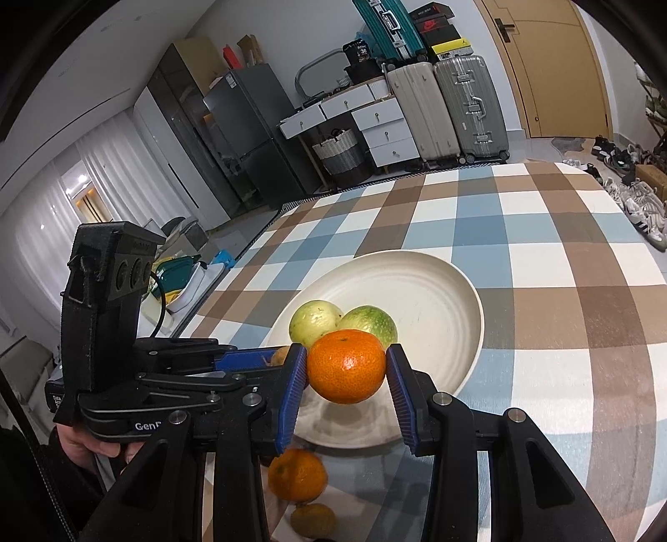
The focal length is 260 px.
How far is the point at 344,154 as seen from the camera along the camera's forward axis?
5.721 feet

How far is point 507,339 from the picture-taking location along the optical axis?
6.56 inches

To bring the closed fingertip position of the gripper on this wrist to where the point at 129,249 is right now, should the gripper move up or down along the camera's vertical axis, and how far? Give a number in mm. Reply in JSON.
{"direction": "up", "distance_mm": 58}

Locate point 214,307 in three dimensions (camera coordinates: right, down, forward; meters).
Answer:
(-0.234, 0.033, 0.416)

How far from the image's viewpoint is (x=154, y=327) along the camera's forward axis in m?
0.617

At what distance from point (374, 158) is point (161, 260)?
153.9cm

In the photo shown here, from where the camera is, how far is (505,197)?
0.293m

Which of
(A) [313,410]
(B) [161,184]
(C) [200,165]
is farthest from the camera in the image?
(B) [161,184]

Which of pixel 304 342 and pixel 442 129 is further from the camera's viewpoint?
pixel 442 129

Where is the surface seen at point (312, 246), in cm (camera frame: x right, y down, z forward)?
(-5.4, -7.0, 41.2)

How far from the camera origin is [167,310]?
0.718 m

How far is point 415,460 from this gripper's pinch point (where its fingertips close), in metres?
0.088

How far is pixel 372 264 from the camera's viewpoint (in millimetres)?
274

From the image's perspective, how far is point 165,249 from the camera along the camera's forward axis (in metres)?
1.187

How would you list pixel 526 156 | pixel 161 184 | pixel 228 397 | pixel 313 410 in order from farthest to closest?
1. pixel 161 184
2. pixel 526 156
3. pixel 313 410
4. pixel 228 397

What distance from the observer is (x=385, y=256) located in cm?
26.6

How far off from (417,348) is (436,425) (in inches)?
5.13

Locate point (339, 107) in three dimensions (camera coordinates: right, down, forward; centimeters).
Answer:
(-4.4, -126.8, 146.2)

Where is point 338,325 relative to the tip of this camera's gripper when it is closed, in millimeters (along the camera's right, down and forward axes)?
(-7, -9, 64)

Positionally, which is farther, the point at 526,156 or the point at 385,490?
the point at 526,156

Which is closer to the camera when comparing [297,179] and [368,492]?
[368,492]

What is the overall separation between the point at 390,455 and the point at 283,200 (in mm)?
2419

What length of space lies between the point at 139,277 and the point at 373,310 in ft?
0.536

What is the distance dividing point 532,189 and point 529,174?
59 millimetres

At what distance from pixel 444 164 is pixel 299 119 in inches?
43.48

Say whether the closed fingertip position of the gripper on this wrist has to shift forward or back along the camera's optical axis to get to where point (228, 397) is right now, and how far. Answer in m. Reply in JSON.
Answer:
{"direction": "back", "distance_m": 0.019}

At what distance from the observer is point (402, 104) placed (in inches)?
51.43
